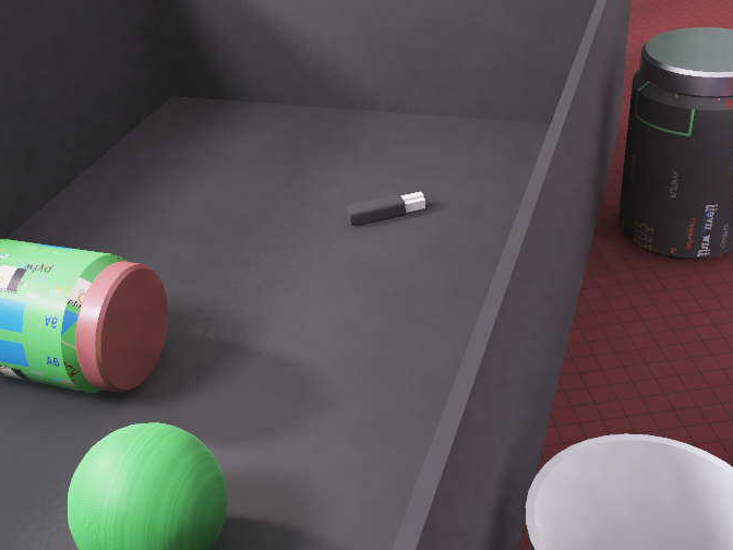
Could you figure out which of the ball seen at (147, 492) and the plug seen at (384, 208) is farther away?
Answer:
The plug
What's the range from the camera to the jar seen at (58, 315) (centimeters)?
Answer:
Approx. 45.1cm
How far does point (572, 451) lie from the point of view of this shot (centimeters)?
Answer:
Approx. 32.1cm
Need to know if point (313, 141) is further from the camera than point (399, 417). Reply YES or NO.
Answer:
YES
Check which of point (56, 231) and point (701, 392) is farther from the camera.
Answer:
Point (56, 231)
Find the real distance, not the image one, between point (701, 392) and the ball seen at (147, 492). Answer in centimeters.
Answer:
Approx. 28.4cm
